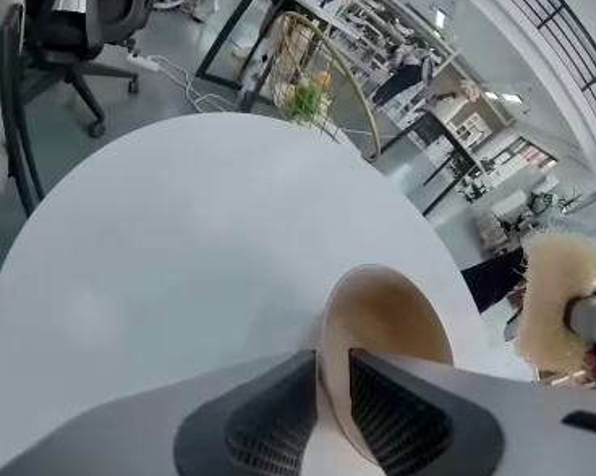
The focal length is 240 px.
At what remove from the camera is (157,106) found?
109.3 centimetres

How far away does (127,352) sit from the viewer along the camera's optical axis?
0.331ft

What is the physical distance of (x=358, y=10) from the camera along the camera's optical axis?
2.98 m

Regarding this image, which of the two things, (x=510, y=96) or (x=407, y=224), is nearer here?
(x=407, y=224)

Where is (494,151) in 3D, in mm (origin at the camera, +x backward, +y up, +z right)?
(-3706, 1683, 3808)

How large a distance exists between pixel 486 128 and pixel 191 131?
5.54m

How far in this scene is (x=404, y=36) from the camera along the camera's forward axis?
2930 millimetres

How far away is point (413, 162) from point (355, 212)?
3423mm

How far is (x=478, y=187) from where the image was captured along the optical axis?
379.5 centimetres

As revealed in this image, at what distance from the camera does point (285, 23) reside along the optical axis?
54.2 cm

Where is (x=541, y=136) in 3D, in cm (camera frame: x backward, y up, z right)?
(-305.7, 188.3, 452.7)

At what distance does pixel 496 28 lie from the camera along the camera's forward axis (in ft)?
7.15

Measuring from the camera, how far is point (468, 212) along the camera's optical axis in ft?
11.78

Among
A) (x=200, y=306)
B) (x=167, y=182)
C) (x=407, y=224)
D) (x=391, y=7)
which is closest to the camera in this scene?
(x=200, y=306)

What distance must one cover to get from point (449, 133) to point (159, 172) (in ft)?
6.03

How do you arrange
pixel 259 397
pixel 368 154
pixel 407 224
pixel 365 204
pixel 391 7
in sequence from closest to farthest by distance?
1. pixel 259 397
2. pixel 365 204
3. pixel 407 224
4. pixel 368 154
5. pixel 391 7

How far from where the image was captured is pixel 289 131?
0.26 m

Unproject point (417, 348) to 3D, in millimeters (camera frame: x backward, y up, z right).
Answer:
(-149, -78, 80)

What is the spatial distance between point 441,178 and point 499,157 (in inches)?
64.21

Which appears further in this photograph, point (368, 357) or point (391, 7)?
point (391, 7)

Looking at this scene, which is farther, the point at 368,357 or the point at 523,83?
the point at 523,83

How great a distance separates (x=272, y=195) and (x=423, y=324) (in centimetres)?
15.3

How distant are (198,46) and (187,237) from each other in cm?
225.2
